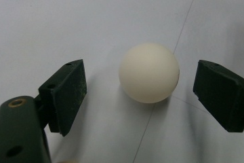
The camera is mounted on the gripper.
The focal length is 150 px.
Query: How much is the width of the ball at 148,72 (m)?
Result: Around 0.036 m
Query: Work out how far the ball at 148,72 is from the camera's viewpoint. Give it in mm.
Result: Around 81 mm
